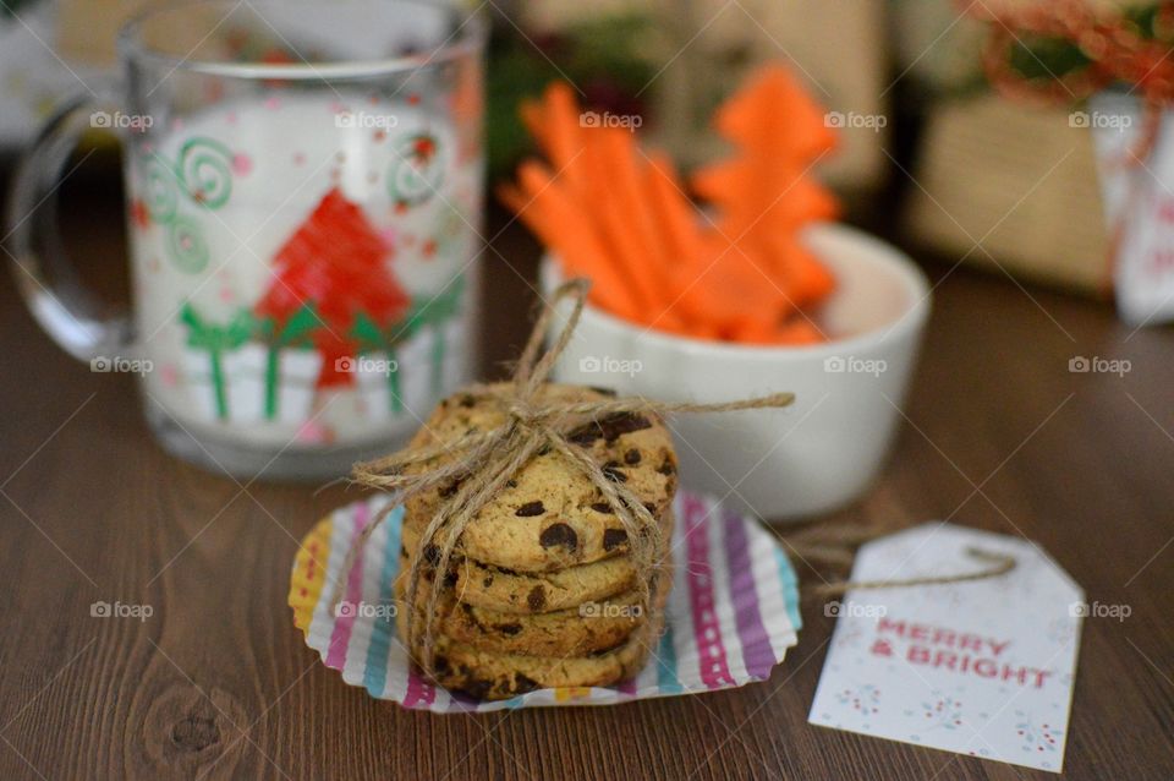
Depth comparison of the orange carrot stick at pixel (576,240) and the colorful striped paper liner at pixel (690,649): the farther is the orange carrot stick.
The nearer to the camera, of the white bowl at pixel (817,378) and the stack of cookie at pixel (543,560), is the stack of cookie.
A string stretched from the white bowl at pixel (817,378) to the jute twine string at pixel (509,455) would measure 89 millimeters.
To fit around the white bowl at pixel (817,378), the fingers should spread 82 millimeters.
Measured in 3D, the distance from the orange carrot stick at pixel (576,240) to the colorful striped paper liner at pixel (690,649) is 108 millimeters.
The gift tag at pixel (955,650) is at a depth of 378 millimeters.
